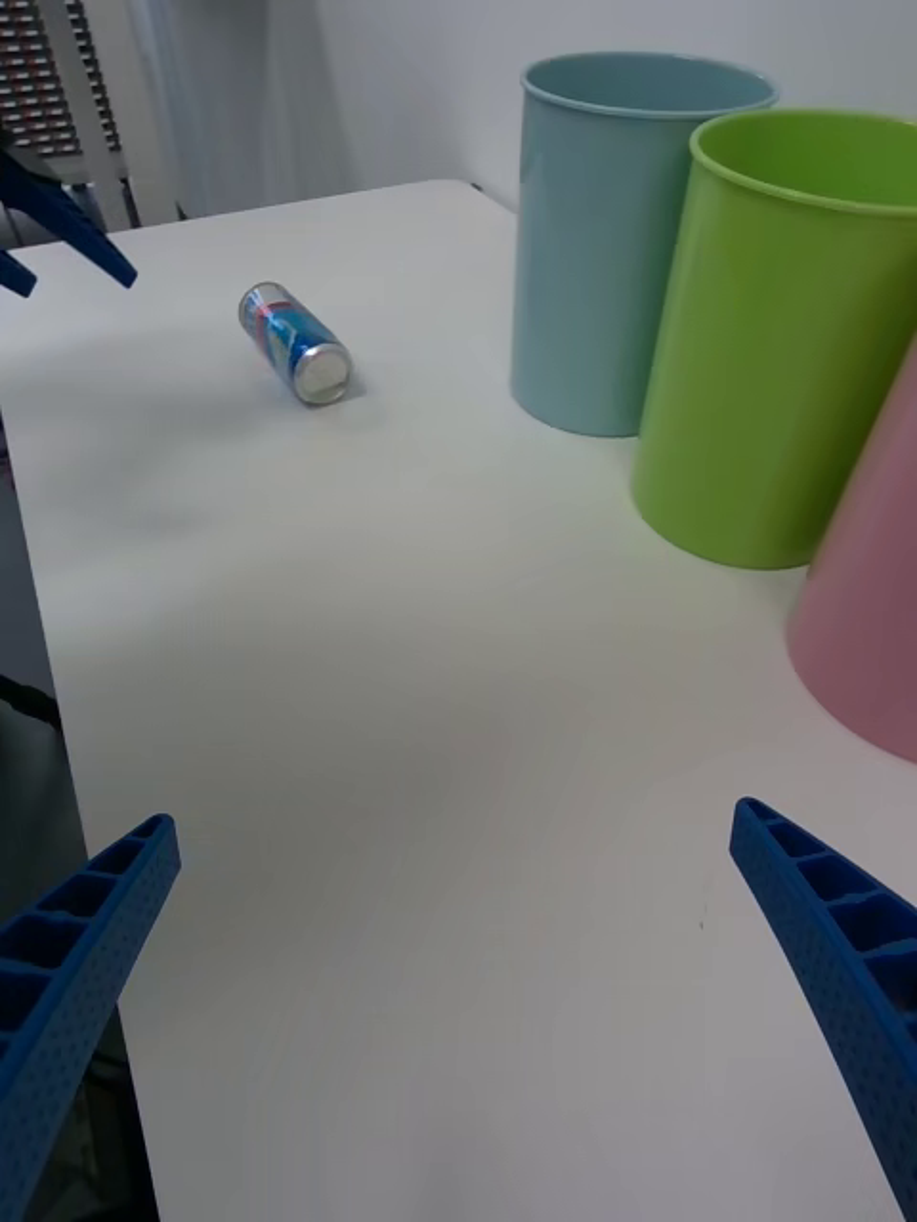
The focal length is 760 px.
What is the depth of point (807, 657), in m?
0.412
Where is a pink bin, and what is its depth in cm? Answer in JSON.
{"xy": [868, 592], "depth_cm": 35.8}
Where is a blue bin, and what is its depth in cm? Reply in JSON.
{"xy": [623, 231], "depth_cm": 46.0}
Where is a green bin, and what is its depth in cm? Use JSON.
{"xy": [782, 333], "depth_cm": 37.1}
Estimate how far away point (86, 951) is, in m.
0.113
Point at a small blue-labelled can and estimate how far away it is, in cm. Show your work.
Pixel: (297, 344)
Endpoints: (270, 363), (322, 324)
Size in pixels = √((322 - 270)² + (363 - 324)²) = 65 px
Physical size ≈ 5.2 cm
Depth = focal length · physical size / size in pixels = 760 · 5.2 / 65 = 60.8 cm
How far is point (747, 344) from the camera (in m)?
0.385
